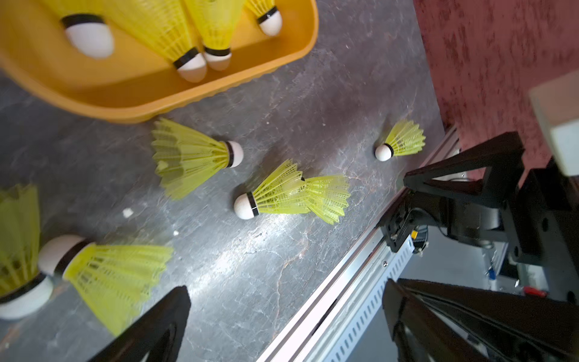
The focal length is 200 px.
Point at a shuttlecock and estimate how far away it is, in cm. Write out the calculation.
Location: (405, 140)
Opposite edges: (395, 124), (402, 155)
Apparent size = √((402 - 395)² + (155 - 124)²) = 32 px
Physical size ≈ 5.5 cm
Distance = focal length · physical size / apparent size = 200 · 5.5 / 32 = 34.4 cm
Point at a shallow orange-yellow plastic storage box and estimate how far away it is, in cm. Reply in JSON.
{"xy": [123, 88], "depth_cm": 17.9}
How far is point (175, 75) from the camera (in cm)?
20.0
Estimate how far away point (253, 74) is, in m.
0.177
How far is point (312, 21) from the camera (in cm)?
21.8
